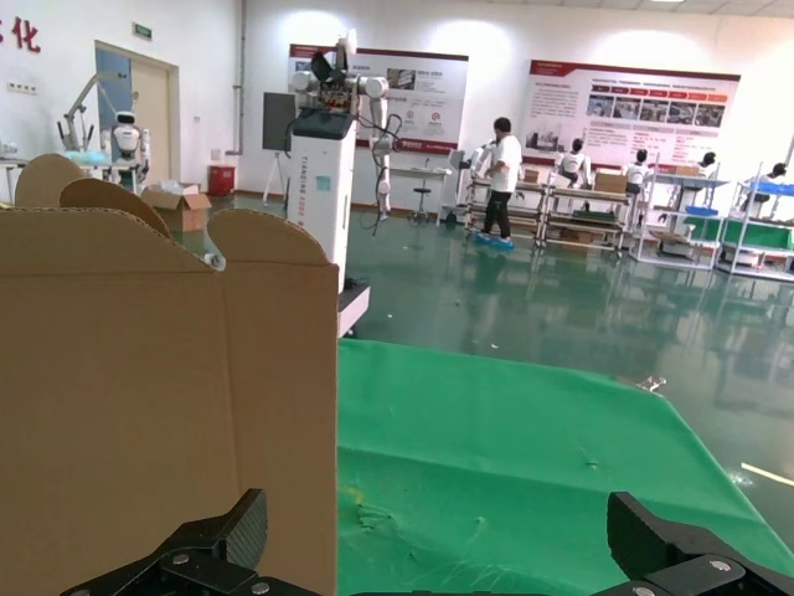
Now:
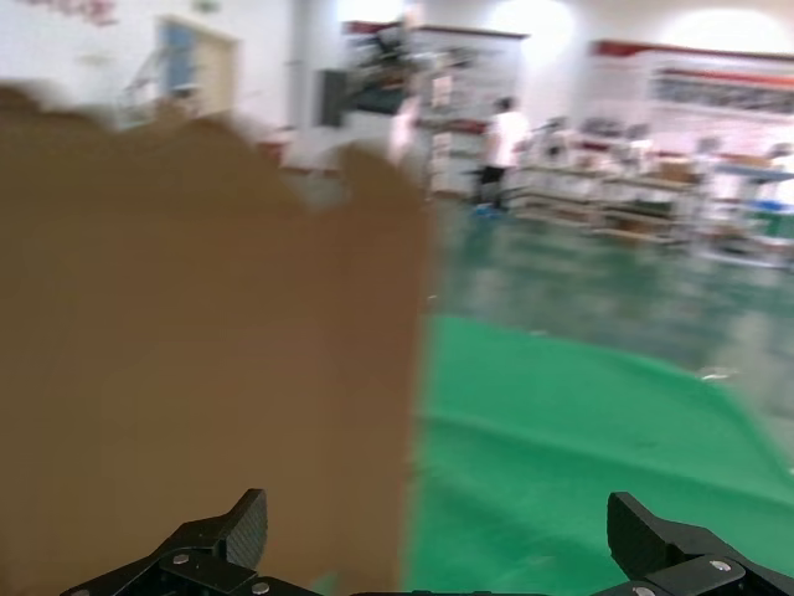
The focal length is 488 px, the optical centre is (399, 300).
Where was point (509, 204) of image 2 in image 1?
[460, 219]
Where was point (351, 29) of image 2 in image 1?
[292, 52]
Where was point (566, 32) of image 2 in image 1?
[504, 53]
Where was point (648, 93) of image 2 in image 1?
[585, 109]
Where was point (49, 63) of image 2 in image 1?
out of view
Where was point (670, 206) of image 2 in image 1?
[612, 216]
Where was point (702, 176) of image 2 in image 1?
[640, 186]
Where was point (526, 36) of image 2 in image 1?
[467, 57]
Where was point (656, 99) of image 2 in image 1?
[593, 115]
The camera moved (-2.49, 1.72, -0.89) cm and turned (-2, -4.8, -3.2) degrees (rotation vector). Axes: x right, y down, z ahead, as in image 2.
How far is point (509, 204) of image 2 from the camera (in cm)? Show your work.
Match in image 1: (460, 219)
Lens distortion: small
Corrected for the turn = (460, 219) rotated by (2, 4.8, 3.2) degrees = (508, 205)
Shift in x = 508 - 509 = -1 px, too small to triangulate
Estimated depth ~ 597.9 cm
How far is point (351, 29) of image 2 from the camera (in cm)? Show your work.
Match in image 1: (292, 52)
Lens distortion: small
Corrected for the turn = (292, 52) rotated by (2, 4.8, 3.2) degrees = (347, 29)
Shift in x = 347 - 351 = -4 px, too small to triangulate
Estimated depth ~ 633.9 cm
